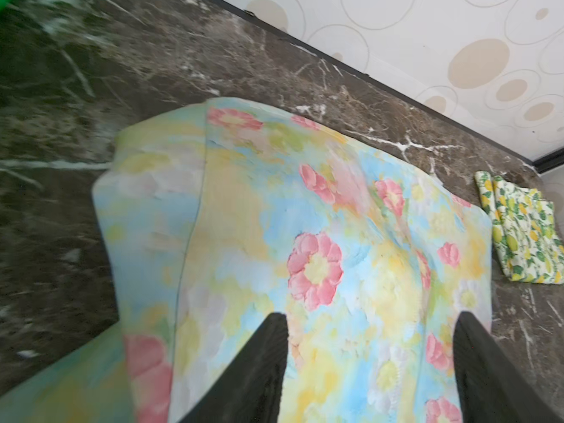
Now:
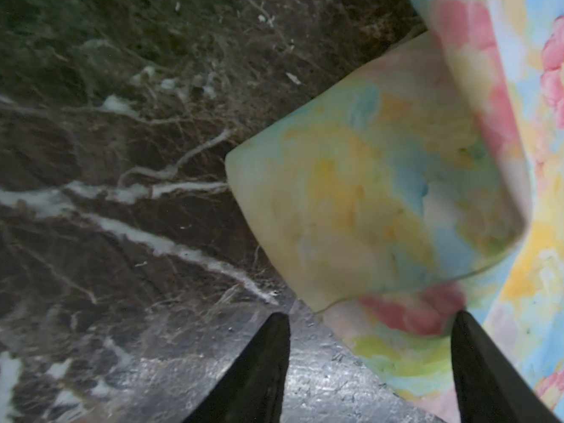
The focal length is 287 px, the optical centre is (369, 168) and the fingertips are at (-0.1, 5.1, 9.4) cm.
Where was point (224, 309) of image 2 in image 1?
out of view
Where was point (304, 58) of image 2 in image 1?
[43, 329]
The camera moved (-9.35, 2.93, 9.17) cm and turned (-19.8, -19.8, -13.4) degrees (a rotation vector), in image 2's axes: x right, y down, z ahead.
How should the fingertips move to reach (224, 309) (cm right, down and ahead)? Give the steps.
Same point in image 1: out of view, so can't triangulate
Estimated depth ≈ 12.5 cm
Right of the camera ≈ -6.3 cm
Down from the camera ≈ 5.8 cm
From the fingertips = (right, down, depth) − fingertips = (-6.3, 5.8, 12.5) − (-0.1, 5.1, 9.4) = (-6.2, 0.7, 3.1) cm
Would closing now pinch that exact spot? no
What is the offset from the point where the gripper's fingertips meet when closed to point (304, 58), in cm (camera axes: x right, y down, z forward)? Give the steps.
Same point in image 1: (43, 329)
Lens distortion: small, but non-square pixels can throw off triangulation
Estimated depth ≈ 13.8 cm
Right of the camera ≈ -3.1 cm
Down from the camera ≈ -5.0 cm
From the fingertips = (right, down, depth) − fingertips = (-3.1, -5.0, 13.8) − (-0.1, 5.1, 9.4) = (-3.0, -10.1, 4.4) cm
Would closing now pinch that exact spot? no
